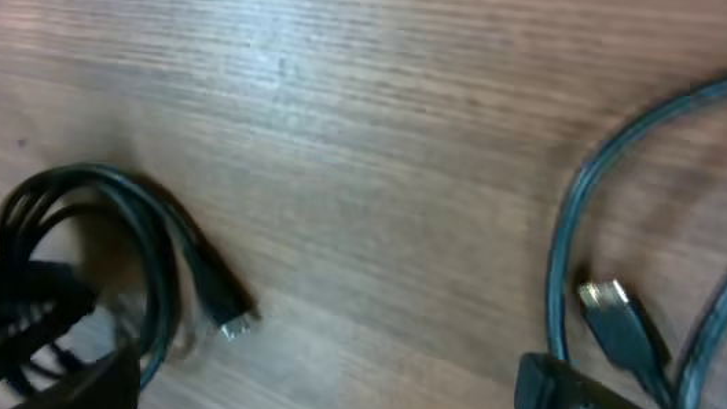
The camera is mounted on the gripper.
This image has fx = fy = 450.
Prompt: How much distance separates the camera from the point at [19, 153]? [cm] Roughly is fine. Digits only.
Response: 24

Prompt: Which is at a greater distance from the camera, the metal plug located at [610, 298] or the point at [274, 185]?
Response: point at [274, 185]

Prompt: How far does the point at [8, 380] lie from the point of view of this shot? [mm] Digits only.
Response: 192

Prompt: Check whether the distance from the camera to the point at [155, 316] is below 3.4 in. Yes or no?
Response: no

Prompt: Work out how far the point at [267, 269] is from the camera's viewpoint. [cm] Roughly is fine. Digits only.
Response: 19

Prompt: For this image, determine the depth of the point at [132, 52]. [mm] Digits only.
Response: 197

